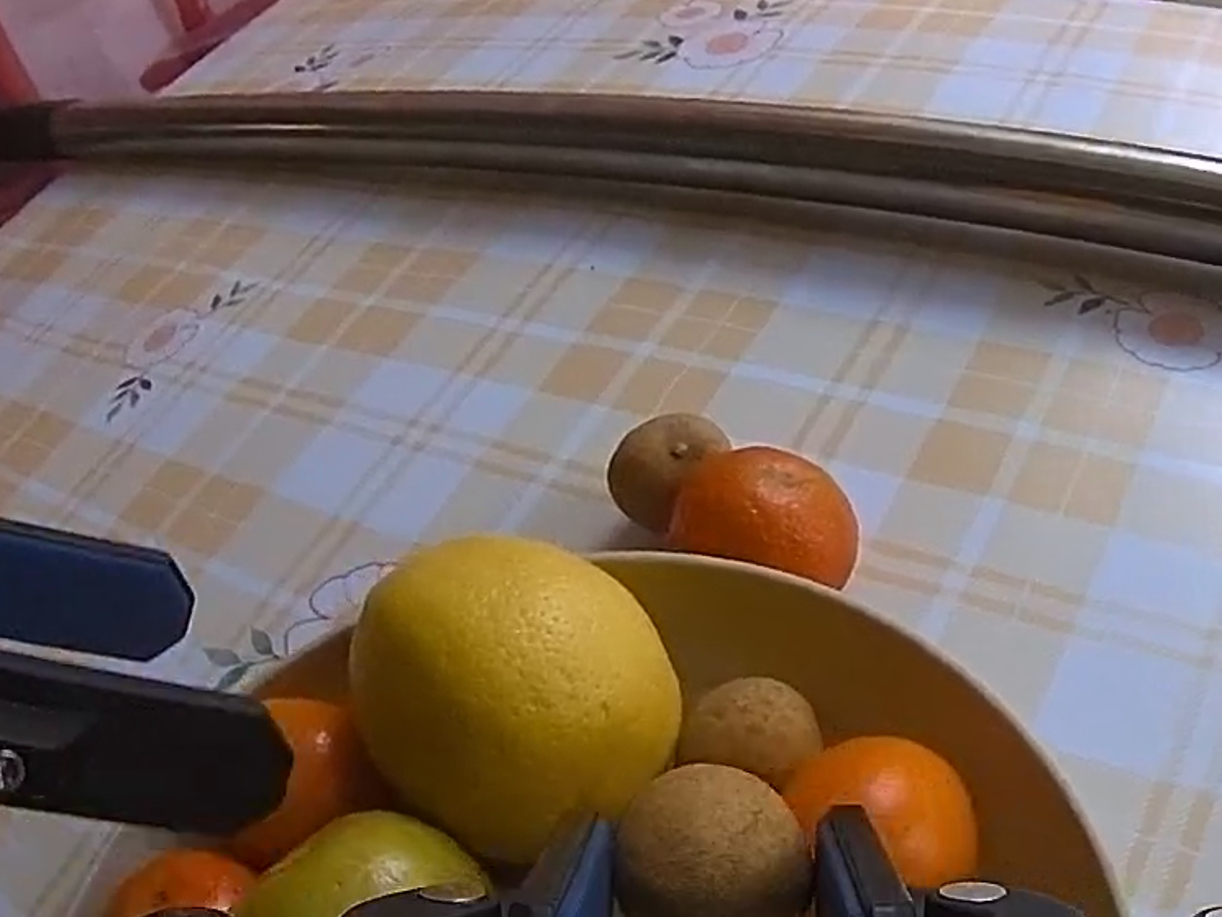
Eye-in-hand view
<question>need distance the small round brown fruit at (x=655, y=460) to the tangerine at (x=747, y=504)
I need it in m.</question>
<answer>Approximately 0.030 metres</answer>
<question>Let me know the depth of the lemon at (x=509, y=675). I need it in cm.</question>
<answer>Approximately 19.1 centimetres</answer>
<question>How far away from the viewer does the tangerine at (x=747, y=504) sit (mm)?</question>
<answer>Approximately 236 millimetres</answer>
